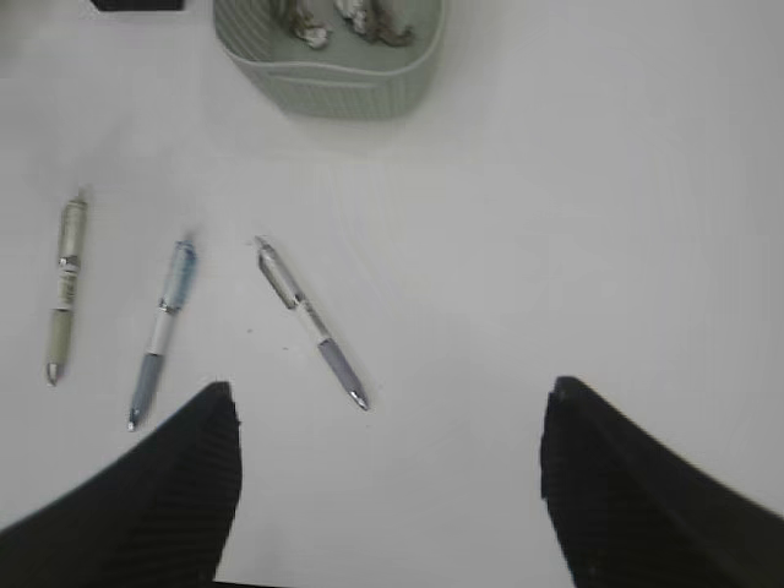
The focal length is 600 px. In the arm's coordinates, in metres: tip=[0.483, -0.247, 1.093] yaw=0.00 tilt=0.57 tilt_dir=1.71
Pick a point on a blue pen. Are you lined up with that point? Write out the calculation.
Blue pen: at (161, 331)
Where the gripper would land: (418, 363)
Error right in the image ≈ -0.186 m
Error up in the image ≈ 0.024 m
Image right, in the arm's axes = (cos(yaw), sin(yaw)) = (cos(0.00), sin(0.00)) = (1.000, 0.000)
Image up, in the arm's axes = (-sin(yaw), cos(yaw)) = (0.000, 1.000)
Move = error right × image right + error up × image up = -0.186 × (1.000, 0.000) + 0.024 × (0.000, 1.000) = (-0.186, 0.024) m
Target = tip + move = (0.483, -0.247) + (-0.186, 0.024) = (0.297, -0.223) m
Distance to move = √((-0.186)² + 0.024²) = 0.188 m
Lined up (within 0.02 m)? 0.188 ≥ 0.02, so no
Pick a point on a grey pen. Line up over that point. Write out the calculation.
Grey pen: at (309, 321)
Where the gripper would land: (418, 363)
Error right in the image ≈ -0.078 m
Error up in the image ≈ 0.030 m
Image right, in the arm's axes = (cos(yaw), sin(yaw)) = (cos(0.00), sin(0.00)) = (1.000, 0.000)
Image up, in the arm's axes = (-sin(yaw), cos(yaw)) = (0.000, 1.000)
Move = error right × image right + error up × image up = -0.078 × (1.000, 0.000) + 0.030 × (0.000, 1.000) = (-0.078, 0.030) m
Target = tip + move = (0.483, -0.247) + (-0.078, 0.030) = (0.405, -0.217) m
Distance to move = √((-0.078)² + 0.030²) = 0.084 m
Already lined up (within 0.02 m)? 0.084 ≥ 0.02, so no
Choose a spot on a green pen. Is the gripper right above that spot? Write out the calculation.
Green pen: at (65, 288)
Where the gripper would land: (418, 363)
Error right in the image ≈ -0.260 m
Error up in the image ≈ 0.056 m
Image right, in the arm's axes = (cos(yaw), sin(yaw)) = (cos(0.00), sin(0.00)) = (1.000, 0.000)
Image up, in the arm's axes = (-sin(yaw), cos(yaw)) = (0.000, 1.000)
Move = error right × image right + error up × image up = -0.260 × (1.000, 0.000) + 0.056 × (0.000, 1.000) = (-0.260, 0.056) m
Target = tip + move = (0.483, -0.247) + (-0.260, 0.056) = (0.223, -0.191) m
Distance to move = √((-0.260)² + 0.056²) = 0.266 m
Lined up (within 0.02 m)? 0.266 ≥ 0.02, so no
